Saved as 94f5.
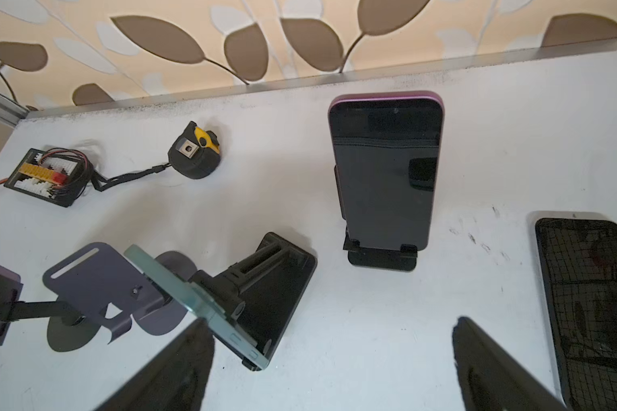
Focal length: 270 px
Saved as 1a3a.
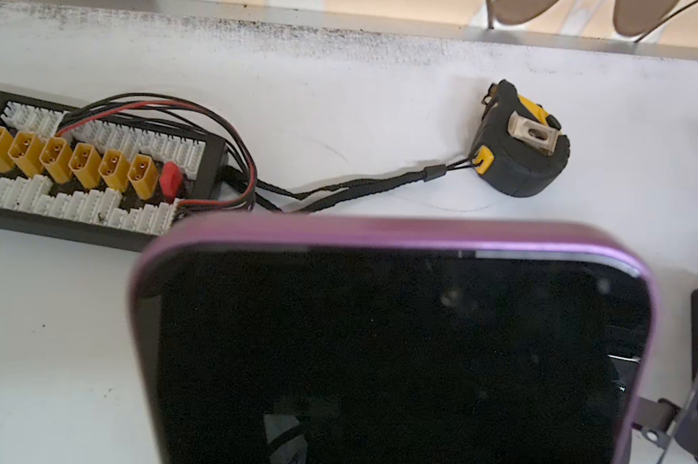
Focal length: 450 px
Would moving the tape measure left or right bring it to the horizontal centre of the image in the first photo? right
